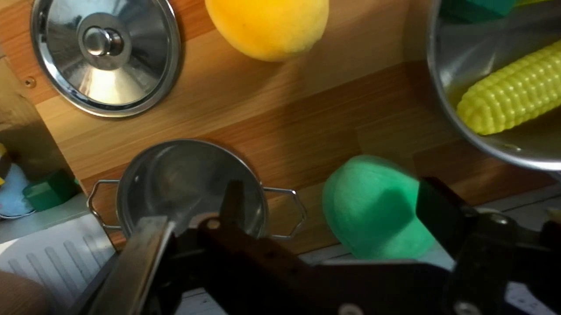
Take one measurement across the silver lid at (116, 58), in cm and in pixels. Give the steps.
Actual span ≈ 10.2 cm
Opposite edges: (37, 58), (179, 58)
Apparent span = 179 - 37 = 142 px
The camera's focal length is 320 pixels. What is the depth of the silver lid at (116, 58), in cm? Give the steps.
Distance = focal length × actual span / apparent span = 320 × 10.2 / 142 = 23.0 cm
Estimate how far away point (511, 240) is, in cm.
9.4
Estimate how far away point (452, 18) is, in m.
0.216
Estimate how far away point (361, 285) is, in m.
0.083
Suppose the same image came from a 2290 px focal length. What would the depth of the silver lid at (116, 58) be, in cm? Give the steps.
Distance = focal length × actual span / apparent span = 2290 × 10.2 / 142 = 164.5 cm
